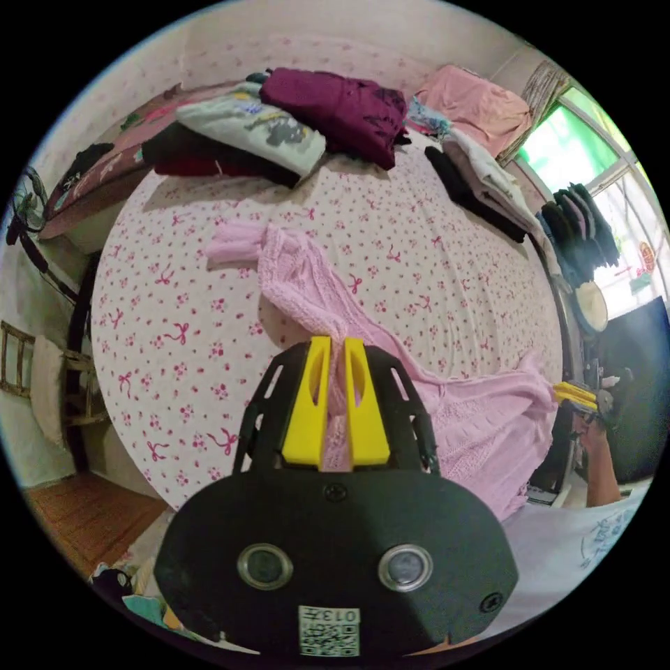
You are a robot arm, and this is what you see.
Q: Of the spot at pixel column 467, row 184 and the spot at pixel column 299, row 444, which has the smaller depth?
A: the spot at pixel column 299, row 444
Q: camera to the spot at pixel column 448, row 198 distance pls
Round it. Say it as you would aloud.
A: fourteen inches
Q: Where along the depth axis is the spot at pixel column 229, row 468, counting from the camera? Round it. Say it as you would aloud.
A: six inches
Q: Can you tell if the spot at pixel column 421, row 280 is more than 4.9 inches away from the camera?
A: yes
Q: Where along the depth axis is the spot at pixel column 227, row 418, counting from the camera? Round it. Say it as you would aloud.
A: seven inches
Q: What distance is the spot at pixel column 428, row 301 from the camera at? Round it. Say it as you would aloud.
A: ten inches
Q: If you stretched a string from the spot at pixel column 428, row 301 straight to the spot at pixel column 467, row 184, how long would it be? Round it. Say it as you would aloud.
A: fifteen inches
